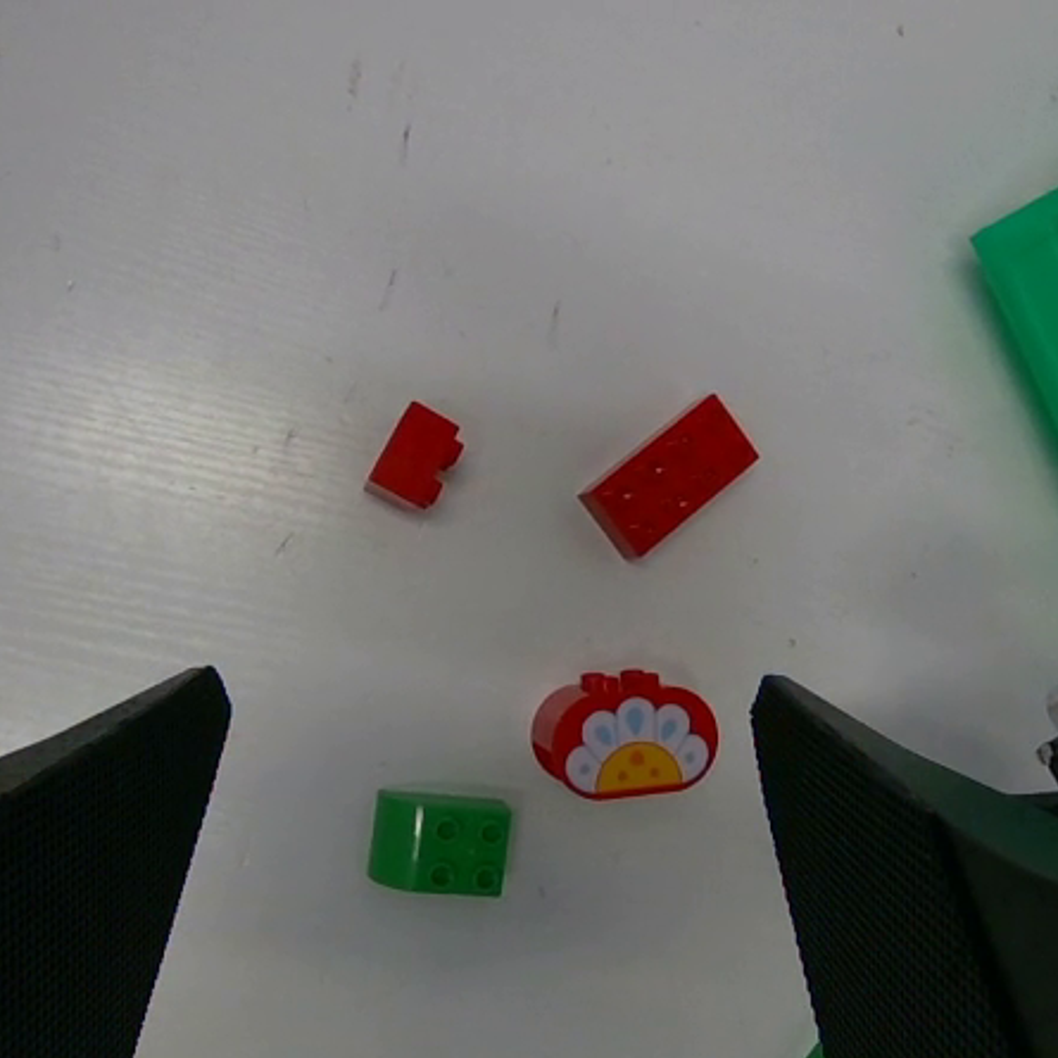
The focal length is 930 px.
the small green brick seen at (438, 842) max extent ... 5.0 cm
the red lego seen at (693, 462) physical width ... 3.2 cm
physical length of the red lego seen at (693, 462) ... 6.5 cm
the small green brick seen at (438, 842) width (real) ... 3.4 cm
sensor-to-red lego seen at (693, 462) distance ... 35.1 cm
